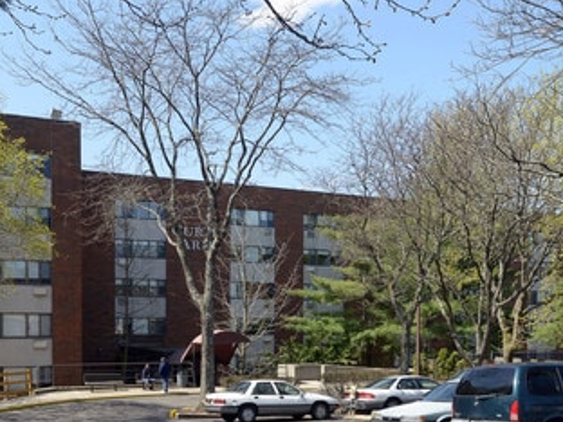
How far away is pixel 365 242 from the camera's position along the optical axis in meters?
36.8

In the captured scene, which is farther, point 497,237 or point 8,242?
point 8,242

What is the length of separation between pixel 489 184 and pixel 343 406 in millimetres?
9074

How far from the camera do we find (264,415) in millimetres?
27127

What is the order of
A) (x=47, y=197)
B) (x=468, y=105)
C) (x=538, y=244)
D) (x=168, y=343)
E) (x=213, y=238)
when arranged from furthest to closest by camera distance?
(x=168, y=343) → (x=47, y=197) → (x=213, y=238) → (x=538, y=244) → (x=468, y=105)

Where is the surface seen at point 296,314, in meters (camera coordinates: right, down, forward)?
(0.97, 6.65, 60.40)

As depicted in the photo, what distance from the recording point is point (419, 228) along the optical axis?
93.8 feet

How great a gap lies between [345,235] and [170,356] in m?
18.5

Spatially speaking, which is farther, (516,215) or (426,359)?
(426,359)

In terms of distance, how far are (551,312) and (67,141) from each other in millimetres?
26726

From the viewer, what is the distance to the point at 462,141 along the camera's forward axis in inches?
960

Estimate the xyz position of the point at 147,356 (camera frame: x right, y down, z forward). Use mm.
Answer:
(-8167, 8823, 56648)

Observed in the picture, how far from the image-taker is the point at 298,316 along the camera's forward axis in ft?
185

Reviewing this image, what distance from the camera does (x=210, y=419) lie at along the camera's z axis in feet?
93.5

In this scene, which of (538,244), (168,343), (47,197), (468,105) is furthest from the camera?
(168,343)

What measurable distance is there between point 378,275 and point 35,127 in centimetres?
2034

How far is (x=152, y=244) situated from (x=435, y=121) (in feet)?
113

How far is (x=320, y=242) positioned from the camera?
63343mm

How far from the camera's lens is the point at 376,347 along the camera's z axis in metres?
59.3

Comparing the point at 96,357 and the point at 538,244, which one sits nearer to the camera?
the point at 538,244

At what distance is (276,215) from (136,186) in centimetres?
2848

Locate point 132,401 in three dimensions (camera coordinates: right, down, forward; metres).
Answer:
(-5.64, 7.21, 35.25)

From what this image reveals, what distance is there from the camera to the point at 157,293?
58013 mm
